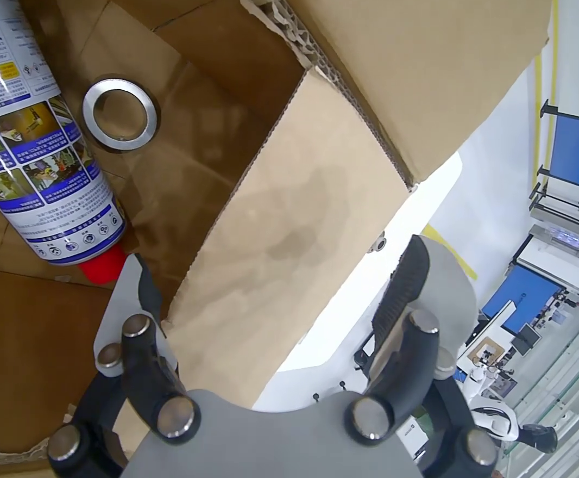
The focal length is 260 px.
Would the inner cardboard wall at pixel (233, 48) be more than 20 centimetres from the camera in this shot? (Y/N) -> N
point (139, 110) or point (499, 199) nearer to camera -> point (139, 110)
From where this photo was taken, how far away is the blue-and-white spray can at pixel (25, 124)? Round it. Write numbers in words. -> thirteen centimetres
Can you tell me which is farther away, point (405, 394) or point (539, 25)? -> point (539, 25)
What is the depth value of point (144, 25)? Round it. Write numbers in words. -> seventeen centimetres
